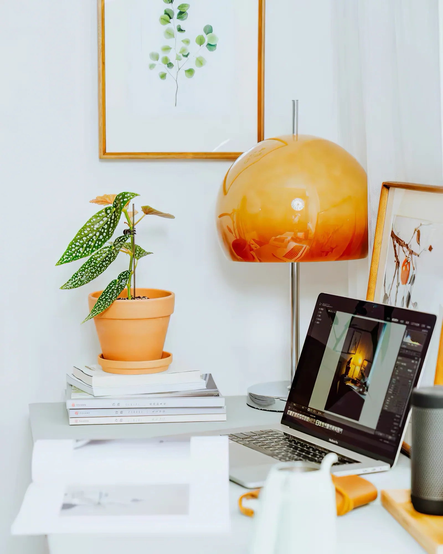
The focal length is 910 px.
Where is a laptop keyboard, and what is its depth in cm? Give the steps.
Location: (284, 446)
Opposite edges: (227, 435), (356, 462)
Span in pixels = √((356 - 227)² + (462 - 435)²) = 132 px
Actual span ≈ 20.6 cm
Distance from the camera = focal length × actual span / span in pixels = 910 × 20.6 / 132 = 142.0 cm
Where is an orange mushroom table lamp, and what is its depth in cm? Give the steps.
Location: (291, 220)
Opposite edges: (267, 408), (294, 102)
Span in pixels = √((294 - 267)² + (408 - 102)²) = 307 px
Actual span ≈ 52.6 cm
Distance from the camera = focal length × actual span / span in pixels = 910 × 52.6 / 307 = 155.9 cm
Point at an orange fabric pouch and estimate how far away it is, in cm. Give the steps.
Location: (344, 494)
Opposite edges: (238, 503), (376, 490)
Span in pixels = √((376 - 238)² + (503 - 490)²) = 139 px
Actual span ≈ 18.9 cm
Distance from the camera = focal length × actual span / span in pixels = 910 × 18.9 / 139 = 123.7 cm
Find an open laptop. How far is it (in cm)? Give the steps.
Location: (342, 392)
Opposite edges: (254, 487), (416, 312)
Span in pixels = √((416 - 254)² + (487 - 312)²) = 238 px
Actual span ≈ 37.2 cm
Distance from the camera = focal length × actual span / span in pixels = 910 × 37.2 / 238 = 142.2 cm
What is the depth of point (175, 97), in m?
1.83
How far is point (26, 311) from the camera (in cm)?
183.4
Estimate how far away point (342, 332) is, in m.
1.50
